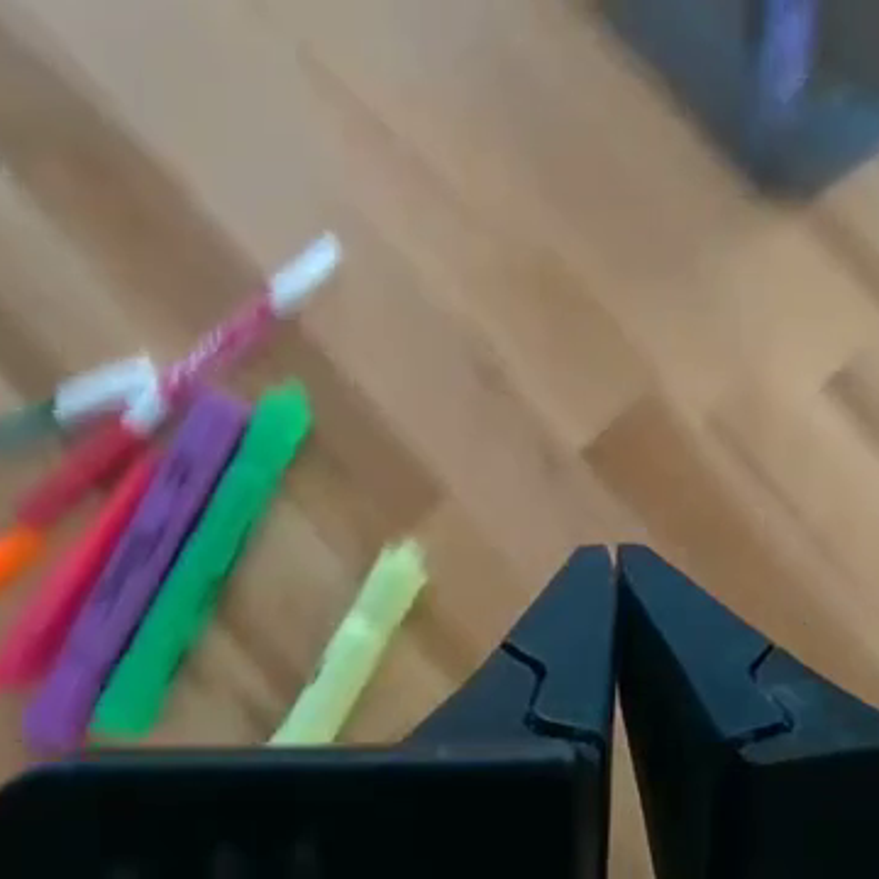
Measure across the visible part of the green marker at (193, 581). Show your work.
Actual size ≈ 12.4 cm
Edge pixels: (113, 737), (297, 384)
Apparent size = √((297 - 113)² + (737 - 384)²) = 398 px
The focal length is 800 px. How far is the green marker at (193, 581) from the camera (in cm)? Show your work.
Depth = focal length · actual size / apparent size = 800 · 12.4 / 398 = 24.9 cm
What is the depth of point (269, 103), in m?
0.290
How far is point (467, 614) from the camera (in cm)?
27.8
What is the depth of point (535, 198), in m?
0.302
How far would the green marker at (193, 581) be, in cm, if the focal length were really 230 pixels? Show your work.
Depth = focal length · actual size / apparent size = 230 · 12.4 / 398 = 7.2 cm
